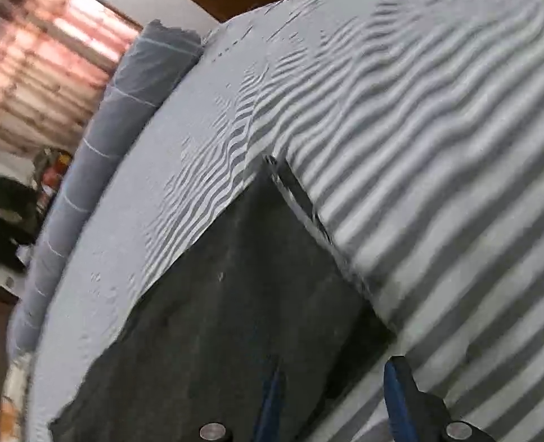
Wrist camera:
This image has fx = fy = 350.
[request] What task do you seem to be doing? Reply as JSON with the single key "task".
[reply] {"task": "handling or folding a dark piece of cloth"}
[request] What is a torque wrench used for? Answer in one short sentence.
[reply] It tightens bolts or nuts to a set torque.
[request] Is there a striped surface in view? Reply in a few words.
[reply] Yes, there is.
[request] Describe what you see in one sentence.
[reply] A dark piece of cloth lies on a grey and white striped fabric surface, with a long grey padded roll behind it and gripper fingertips at the bottom edge.
[request] For the spot at pixel (494, 125) and the point at (234, 300), which is farther from the camera? Use a full sentence.
[reply] From the camera's viewpoint, the farther of the spot at pixel (494, 125) and the point at (234, 300) is the point at (234, 300).
